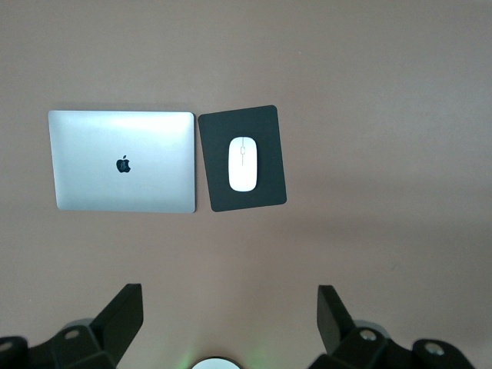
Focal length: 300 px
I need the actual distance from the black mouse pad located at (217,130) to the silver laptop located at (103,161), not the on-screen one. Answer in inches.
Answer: 9.8 inches
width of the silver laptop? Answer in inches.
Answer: 8.3 inches
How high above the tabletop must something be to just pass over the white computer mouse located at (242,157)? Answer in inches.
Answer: 0.9 inches
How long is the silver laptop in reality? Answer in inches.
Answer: 11.9 inches
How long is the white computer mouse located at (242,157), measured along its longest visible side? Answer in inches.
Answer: 4.4 inches
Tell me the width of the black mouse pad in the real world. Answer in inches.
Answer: 6.4 inches
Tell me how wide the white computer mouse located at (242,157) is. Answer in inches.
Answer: 2.3 inches
